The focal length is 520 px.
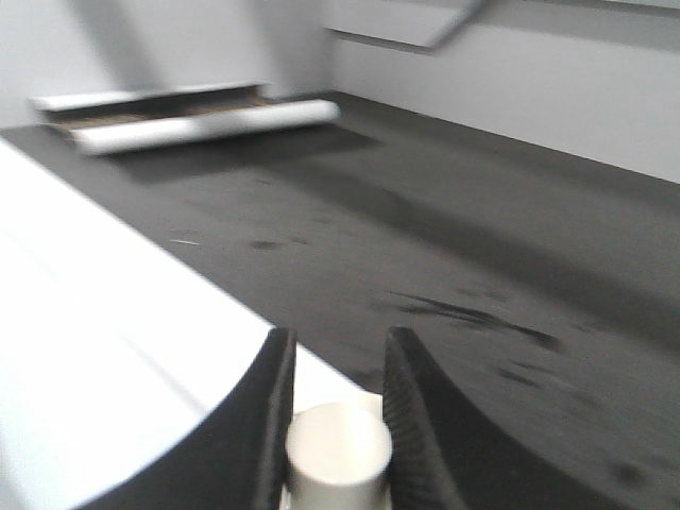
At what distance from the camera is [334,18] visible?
1.11m

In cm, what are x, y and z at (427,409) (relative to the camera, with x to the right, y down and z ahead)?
(1.3, 2.7, 8.2)

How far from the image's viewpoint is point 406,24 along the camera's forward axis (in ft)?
3.31

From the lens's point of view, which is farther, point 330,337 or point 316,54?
point 316,54

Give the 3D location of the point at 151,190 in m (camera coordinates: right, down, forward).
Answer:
(-0.221, -0.055, 0.613)

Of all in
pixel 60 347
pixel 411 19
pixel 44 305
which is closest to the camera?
pixel 60 347

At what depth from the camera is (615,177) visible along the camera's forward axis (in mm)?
841

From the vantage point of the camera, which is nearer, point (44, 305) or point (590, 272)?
point (44, 305)

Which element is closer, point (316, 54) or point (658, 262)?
point (658, 262)

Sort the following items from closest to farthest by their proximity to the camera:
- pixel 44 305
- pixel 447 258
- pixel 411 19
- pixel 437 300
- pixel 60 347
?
pixel 60 347 → pixel 44 305 → pixel 437 300 → pixel 447 258 → pixel 411 19

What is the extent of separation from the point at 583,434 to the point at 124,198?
0.50m

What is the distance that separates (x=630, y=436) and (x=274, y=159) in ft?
1.84

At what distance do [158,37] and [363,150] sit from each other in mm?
380

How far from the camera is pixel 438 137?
0.97 metres

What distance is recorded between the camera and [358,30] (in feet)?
3.55

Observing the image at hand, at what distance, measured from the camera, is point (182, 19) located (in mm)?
878

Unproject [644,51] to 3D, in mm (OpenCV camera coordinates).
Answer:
(446, -275, 779)

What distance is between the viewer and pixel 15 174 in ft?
1.88

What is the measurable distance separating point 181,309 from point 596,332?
0.34 metres

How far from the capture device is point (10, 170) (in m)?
0.58

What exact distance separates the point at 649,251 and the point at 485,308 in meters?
0.27

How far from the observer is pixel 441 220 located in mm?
625

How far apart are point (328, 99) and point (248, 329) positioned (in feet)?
2.85
